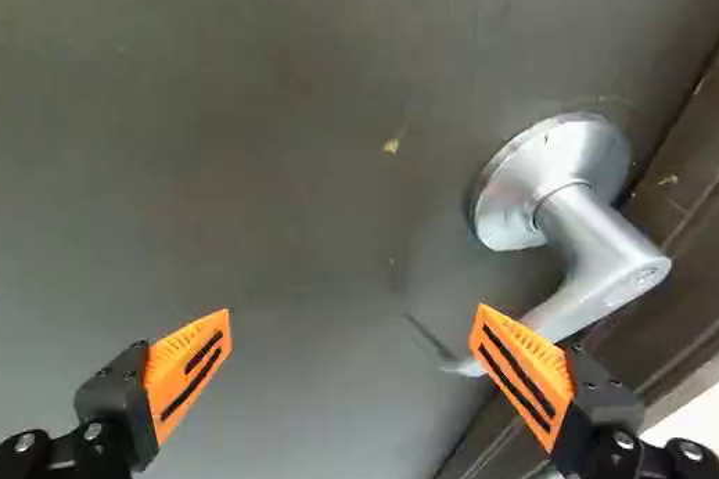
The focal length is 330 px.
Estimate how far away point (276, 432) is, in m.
0.349
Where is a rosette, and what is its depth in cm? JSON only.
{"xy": [554, 158], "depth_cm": 16.3}
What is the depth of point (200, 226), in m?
0.171
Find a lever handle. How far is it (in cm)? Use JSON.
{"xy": [610, 267], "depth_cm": 13.4}
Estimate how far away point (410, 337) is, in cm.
27.2
